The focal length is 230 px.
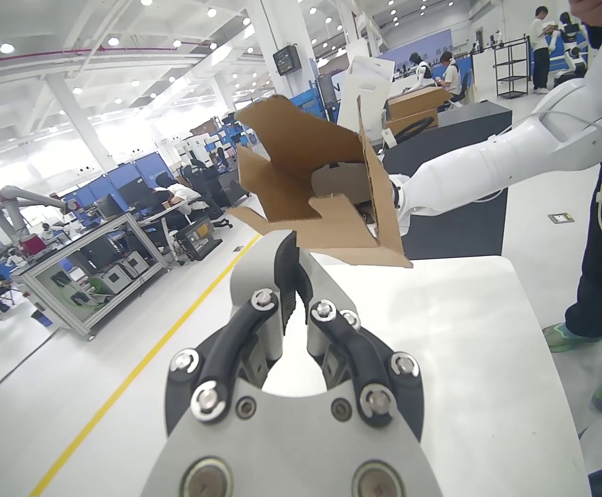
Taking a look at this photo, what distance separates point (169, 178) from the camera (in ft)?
12.56

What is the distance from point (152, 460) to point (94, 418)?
2.302ft

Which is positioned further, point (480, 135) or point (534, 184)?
point (534, 184)

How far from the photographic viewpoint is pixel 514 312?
1.350ft

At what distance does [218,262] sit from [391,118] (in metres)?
2.29

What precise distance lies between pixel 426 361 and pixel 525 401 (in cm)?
14.8

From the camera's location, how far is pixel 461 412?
0.33m

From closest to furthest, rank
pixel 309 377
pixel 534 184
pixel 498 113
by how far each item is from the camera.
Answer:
pixel 309 377 → pixel 498 113 → pixel 534 184

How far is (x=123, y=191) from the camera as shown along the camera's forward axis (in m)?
2.77

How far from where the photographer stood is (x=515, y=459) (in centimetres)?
25.3

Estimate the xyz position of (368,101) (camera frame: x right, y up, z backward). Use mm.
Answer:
(335, 675, -989)

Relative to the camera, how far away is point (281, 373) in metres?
0.50

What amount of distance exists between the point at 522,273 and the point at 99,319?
363.3 centimetres

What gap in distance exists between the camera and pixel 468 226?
1047 millimetres

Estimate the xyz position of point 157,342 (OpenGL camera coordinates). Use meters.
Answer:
(-1.144, -0.759, -1.839)

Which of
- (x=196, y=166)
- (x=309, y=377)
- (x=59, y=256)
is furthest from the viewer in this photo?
(x=196, y=166)

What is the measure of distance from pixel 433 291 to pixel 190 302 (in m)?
2.16

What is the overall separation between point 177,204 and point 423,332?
314.8 cm

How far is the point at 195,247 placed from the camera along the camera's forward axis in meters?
2.93

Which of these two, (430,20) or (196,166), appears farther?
(430,20)

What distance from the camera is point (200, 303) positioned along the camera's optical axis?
2.10 meters

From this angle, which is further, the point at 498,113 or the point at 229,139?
the point at 229,139

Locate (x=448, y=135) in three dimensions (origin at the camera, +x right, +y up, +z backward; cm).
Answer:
(62.2, 46.8, -87.1)
